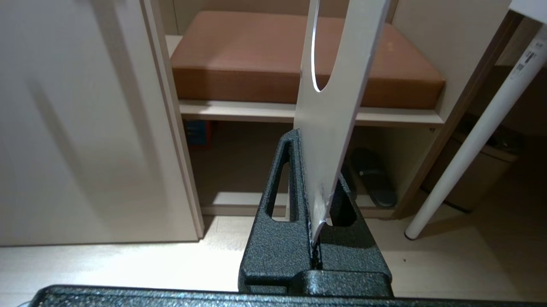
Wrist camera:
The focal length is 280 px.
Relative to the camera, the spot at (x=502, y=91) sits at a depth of 22.6 in.
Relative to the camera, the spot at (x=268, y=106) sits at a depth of 27.9 in.
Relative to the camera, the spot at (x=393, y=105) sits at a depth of 28.7 in.
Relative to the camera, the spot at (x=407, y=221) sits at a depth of 38.5 in.
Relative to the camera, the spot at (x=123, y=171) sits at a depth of 25.9 in.
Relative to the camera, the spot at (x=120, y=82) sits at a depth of 20.0 in.
